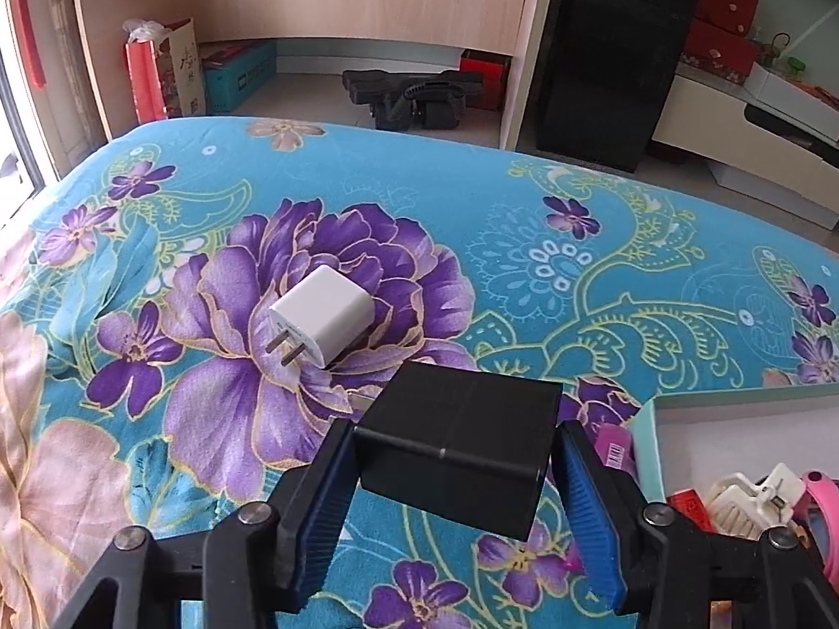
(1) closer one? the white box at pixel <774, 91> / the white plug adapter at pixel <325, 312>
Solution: the white plug adapter
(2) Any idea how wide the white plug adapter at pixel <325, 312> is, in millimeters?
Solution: Roughly 50 mm.
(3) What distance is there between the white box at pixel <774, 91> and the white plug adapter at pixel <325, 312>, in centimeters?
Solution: I'd say 149.8 cm.
